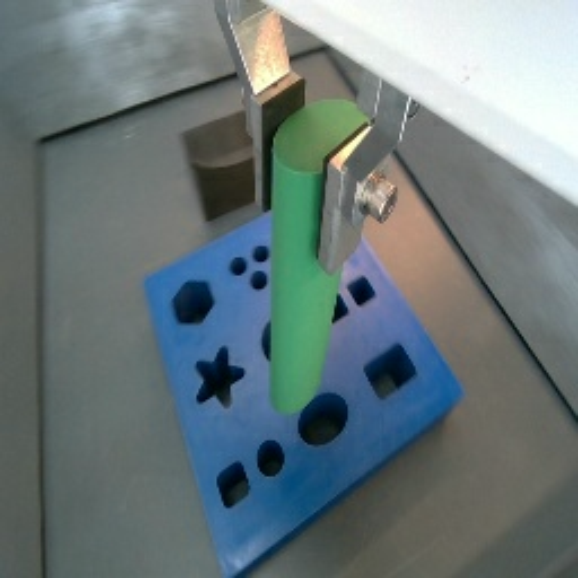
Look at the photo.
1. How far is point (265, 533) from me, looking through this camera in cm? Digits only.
26.5
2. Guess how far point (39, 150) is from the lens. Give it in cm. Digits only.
53.8
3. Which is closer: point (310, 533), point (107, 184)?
point (310, 533)
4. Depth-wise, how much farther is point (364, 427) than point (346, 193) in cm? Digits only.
18.7
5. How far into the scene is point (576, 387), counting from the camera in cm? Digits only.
34.7
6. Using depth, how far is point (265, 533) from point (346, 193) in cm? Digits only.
22.5
